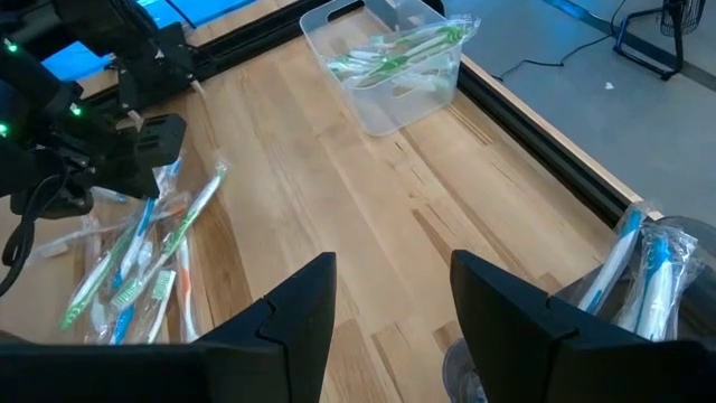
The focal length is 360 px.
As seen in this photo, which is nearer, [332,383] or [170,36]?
[332,383]

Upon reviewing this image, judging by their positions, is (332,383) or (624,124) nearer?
(332,383)

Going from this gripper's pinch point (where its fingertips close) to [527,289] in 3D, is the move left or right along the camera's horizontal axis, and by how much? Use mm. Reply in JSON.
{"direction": "right", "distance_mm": 24}

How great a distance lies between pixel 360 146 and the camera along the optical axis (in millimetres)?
434

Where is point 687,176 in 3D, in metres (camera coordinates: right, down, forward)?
(1.093, -0.086, 1.210)

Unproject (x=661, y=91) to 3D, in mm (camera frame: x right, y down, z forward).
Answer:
(1179, -440, 1418)

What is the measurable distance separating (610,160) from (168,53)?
141.5 cm

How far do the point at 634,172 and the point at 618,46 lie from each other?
68.8 centimetres

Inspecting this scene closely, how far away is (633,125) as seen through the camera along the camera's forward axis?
135.8cm

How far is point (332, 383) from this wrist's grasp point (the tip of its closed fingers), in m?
0.227

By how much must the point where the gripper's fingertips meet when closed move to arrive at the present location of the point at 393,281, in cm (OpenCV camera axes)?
(1.5, 5.4, 22.2)

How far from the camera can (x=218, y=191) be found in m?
0.440

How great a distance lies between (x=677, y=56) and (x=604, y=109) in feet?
1.077

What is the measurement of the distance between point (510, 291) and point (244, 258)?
34.4 centimetres

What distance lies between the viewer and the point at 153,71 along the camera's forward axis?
1.802ft

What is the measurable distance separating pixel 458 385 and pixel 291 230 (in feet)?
0.719

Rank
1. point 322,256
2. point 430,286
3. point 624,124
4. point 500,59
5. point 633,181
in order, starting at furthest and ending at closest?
1. point 500,59
2. point 624,124
3. point 633,181
4. point 430,286
5. point 322,256

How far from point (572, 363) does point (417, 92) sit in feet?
1.283

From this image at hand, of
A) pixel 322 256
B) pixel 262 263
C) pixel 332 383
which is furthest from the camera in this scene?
pixel 262 263

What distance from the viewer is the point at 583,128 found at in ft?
4.603

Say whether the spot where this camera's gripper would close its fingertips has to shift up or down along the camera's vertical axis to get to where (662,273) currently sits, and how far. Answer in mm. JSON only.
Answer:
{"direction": "down", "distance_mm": 24}

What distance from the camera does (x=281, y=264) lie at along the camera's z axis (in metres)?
0.365

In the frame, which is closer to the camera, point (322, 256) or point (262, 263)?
point (322, 256)

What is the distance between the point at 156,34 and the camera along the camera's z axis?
531mm

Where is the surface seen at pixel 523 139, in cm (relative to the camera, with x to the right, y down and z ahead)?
(16.7, -6.6, 38.1)

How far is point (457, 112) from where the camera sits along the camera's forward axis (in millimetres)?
431

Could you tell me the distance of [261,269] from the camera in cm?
36.7
